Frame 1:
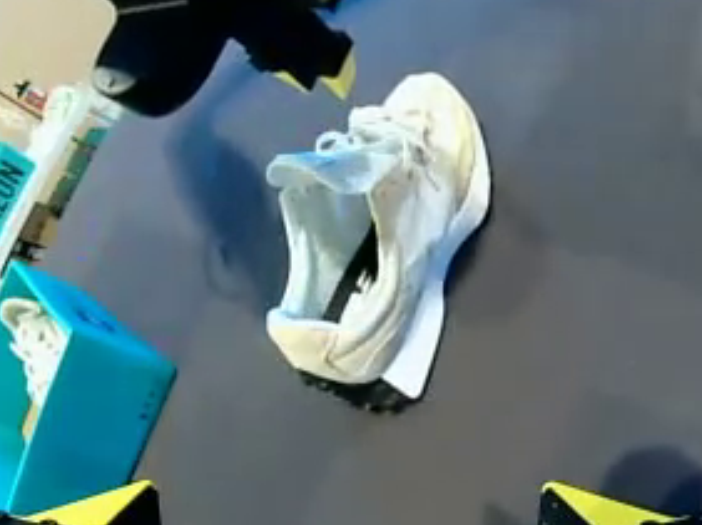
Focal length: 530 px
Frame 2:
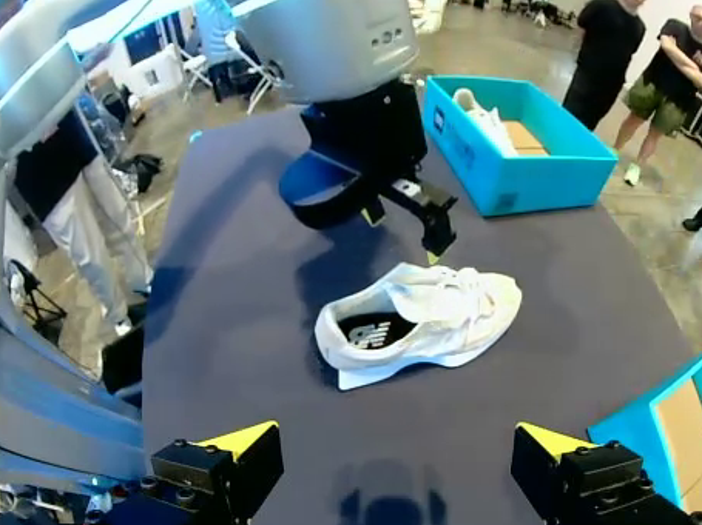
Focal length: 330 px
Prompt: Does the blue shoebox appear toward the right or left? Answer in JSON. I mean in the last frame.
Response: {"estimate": "right"}

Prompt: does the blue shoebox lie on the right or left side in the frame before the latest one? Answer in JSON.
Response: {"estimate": "left"}

